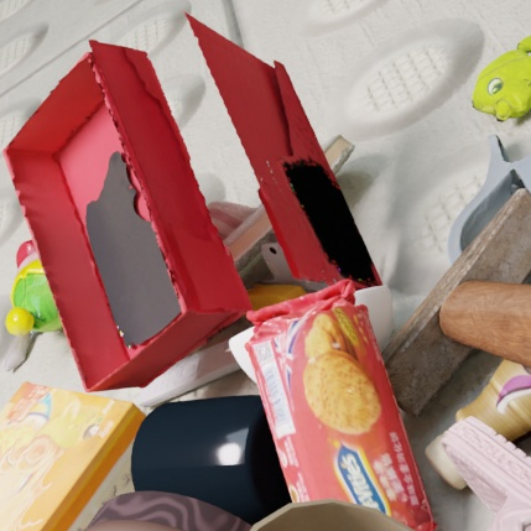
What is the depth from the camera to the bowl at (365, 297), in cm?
76.2
